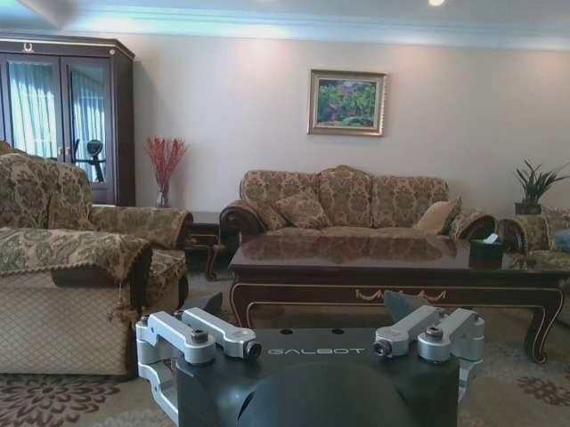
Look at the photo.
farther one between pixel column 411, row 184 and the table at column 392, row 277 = Pixel column 411, row 184
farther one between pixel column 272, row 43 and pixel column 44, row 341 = Pixel column 272, row 43
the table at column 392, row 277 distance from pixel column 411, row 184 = 2.00 meters
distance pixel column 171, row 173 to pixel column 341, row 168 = 1.73 meters
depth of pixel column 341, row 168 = 3.59 meters
